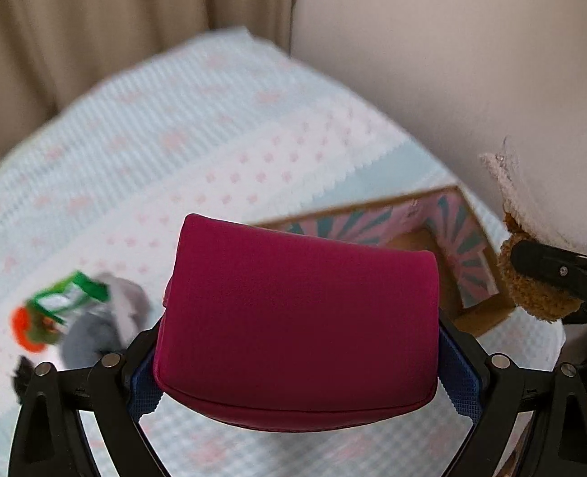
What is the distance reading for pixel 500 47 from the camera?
301 mm

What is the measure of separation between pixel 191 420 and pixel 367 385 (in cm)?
29.3

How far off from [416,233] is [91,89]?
2.757 ft

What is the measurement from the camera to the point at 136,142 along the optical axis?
1.380 feet

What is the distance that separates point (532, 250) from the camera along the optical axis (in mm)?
105

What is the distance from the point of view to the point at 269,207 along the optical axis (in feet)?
1.266

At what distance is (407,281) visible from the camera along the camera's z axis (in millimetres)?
89

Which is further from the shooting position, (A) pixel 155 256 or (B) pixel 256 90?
(B) pixel 256 90

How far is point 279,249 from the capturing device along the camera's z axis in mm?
87

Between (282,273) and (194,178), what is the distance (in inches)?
14.35

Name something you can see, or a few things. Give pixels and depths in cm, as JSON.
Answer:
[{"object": "green-labelled packet", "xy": [76, 296], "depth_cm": 26.3}, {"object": "magenta pouch", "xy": [299, 329], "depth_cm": 7.9}, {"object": "blue-and-pink checked cloth", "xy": [216, 152], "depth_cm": 42.5}, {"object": "box", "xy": [464, 260], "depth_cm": 30.3}]

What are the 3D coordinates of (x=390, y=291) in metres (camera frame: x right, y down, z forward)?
(0.032, 0.017, 0.087)

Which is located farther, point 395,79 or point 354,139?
point 395,79

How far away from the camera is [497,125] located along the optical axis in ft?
1.333

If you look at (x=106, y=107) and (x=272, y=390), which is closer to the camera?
(x=272, y=390)

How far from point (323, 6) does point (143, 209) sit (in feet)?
2.183

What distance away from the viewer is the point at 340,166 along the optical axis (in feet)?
1.380

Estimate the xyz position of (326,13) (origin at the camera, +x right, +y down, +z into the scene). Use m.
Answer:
(0.079, -0.594, 0.560)
